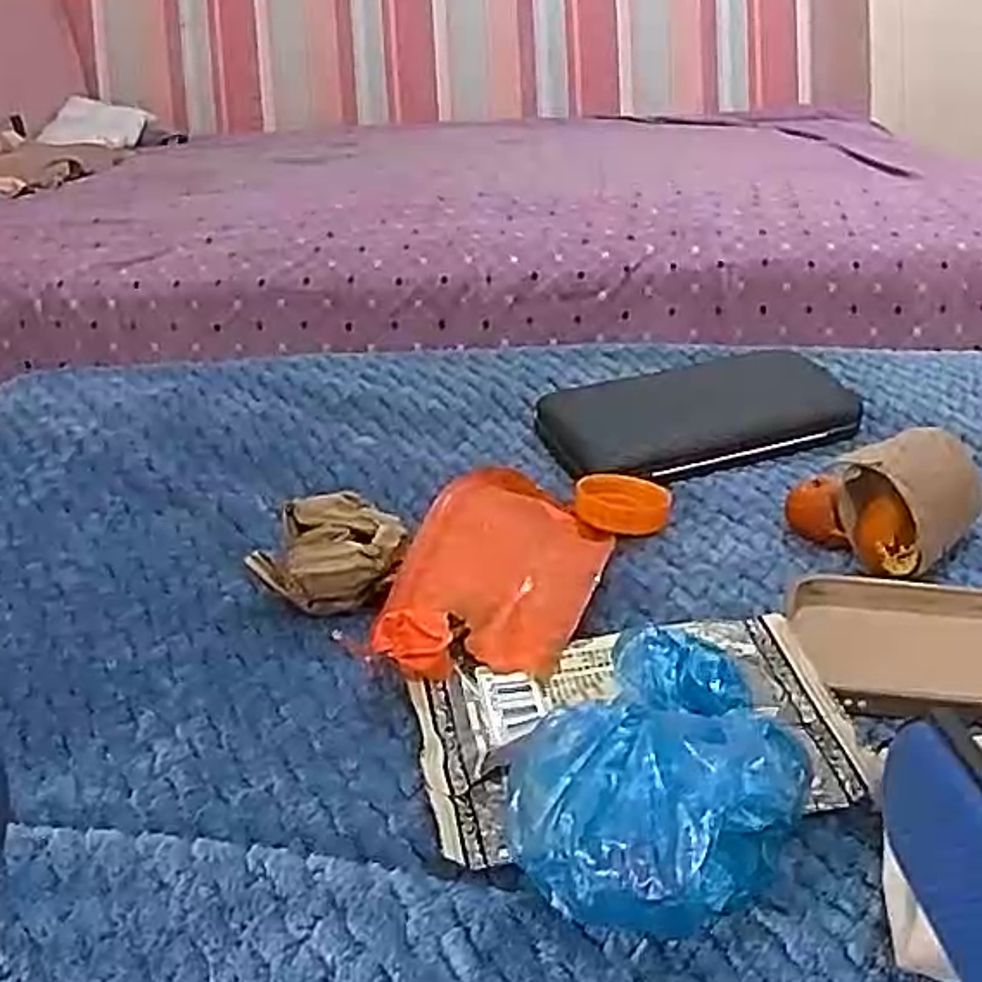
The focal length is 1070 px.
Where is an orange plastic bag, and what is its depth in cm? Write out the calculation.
Pixel: (503, 574)
Opposite edges: (410, 547), (575, 626)
Size in pixels = √((575 − 410)² + (626 − 547)²) = 183 px
True size ≈ 6.3 cm
Depth = focal length × true size ÷ size in pixels = 1070 × 6.3 ÷ 183 = 36.8 cm
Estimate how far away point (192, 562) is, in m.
0.416
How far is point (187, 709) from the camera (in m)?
0.331
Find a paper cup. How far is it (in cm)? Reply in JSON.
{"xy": [913, 503], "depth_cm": 36.7}
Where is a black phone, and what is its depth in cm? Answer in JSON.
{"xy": [697, 410], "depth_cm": 50.3}
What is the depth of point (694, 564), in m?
0.407
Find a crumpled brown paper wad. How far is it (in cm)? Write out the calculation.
Pixel: (337, 547)
Opposite edges: (297, 610), (355, 495)
Size in pixels = √((355 − 297)² + (610 − 495)²) = 129 px
True size ≈ 4.7 cm
Depth = focal length × true size ÷ size in pixels = 1070 × 4.7 ÷ 129 = 39.0 cm
